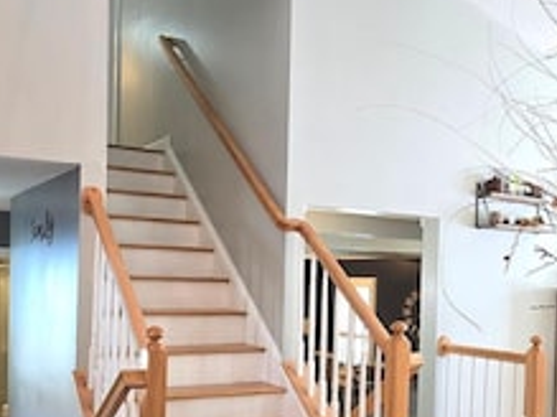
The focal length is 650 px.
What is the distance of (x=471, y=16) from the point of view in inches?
180

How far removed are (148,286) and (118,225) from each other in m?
0.50

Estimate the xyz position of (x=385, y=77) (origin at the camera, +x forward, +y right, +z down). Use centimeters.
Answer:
(417, 63, -77)

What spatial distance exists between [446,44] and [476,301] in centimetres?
174

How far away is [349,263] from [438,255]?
6.32 feet

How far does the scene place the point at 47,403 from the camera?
3.56 metres

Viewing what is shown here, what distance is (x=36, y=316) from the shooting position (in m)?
3.85

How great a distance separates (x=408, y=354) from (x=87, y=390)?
155cm

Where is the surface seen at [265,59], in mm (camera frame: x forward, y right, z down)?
(3990, -90, -847)

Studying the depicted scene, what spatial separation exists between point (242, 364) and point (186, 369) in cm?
34

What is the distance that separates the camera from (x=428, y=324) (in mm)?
4577

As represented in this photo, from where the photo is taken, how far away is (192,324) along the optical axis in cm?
368

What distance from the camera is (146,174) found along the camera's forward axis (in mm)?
4608

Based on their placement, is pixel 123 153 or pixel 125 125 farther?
pixel 125 125

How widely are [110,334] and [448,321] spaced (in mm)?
2574

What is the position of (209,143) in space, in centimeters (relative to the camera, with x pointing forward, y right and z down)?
(445, -47, -41)

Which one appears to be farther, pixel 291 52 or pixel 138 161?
pixel 138 161

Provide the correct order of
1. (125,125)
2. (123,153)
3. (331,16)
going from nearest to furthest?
(331,16) → (123,153) → (125,125)

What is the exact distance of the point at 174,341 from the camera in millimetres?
3588

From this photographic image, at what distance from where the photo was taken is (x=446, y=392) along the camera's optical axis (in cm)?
431

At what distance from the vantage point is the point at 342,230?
15.0ft

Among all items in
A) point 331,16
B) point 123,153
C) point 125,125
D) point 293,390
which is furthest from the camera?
point 125,125
